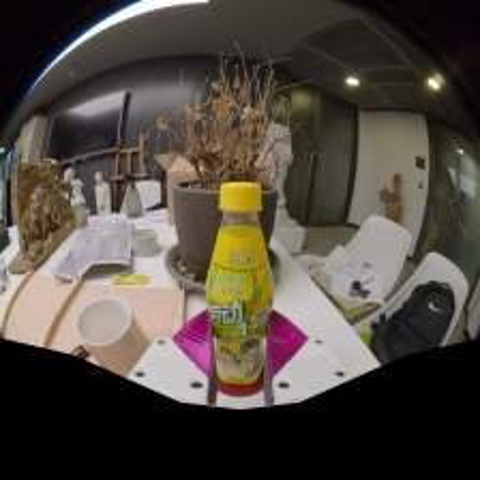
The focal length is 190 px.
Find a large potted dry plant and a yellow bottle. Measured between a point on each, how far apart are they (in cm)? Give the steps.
Large potted dry plant: at (221, 136), depth ~ 36.5 cm
Yellow bottle: at (238, 281), depth ~ 11.3 cm
Difference in the image plane ~ 25.5 cm
Depth difference = 36.5 - 11.3 = 25.2 cm
Total distance = sqrt(difference in the image plane**2 + depth difference**2) = sqrt(25.5**2 + 25.2**2) = 35.9 cm
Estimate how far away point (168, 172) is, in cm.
64.5
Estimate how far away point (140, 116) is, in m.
1.74
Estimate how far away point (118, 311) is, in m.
0.20
